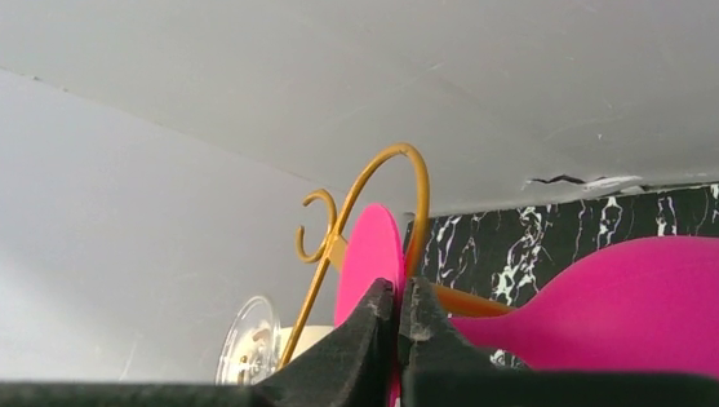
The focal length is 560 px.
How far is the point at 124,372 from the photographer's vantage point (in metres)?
0.701

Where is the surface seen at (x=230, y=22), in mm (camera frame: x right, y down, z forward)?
(-100, -143, 463)

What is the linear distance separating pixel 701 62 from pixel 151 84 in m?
0.533

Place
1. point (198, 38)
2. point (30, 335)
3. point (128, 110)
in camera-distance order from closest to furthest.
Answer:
point (198, 38)
point (30, 335)
point (128, 110)

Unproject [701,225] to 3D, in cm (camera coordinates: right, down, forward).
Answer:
(28.8, 1.8, 43.8)

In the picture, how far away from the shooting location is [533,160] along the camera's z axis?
545mm

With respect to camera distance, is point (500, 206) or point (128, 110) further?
point (128, 110)

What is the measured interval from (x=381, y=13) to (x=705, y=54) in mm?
208

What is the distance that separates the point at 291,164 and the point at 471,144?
30.8 cm

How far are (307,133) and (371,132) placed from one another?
3.60 inches

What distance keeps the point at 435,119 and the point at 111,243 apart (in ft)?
1.417

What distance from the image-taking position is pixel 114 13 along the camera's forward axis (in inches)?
19.77

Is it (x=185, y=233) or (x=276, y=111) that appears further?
(x=185, y=233)

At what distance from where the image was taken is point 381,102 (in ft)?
1.713

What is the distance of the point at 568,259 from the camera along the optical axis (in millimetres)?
557

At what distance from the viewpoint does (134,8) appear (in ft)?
1.593

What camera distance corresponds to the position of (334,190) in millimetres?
851

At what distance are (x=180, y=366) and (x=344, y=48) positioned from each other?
479mm

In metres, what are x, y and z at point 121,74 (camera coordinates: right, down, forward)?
(-0.246, -0.135, 0.625)

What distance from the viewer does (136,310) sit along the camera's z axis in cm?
71.5

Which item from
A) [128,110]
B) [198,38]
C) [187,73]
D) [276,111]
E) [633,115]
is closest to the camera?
[633,115]

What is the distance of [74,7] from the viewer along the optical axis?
512 millimetres

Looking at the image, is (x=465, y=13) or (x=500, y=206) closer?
(x=465, y=13)
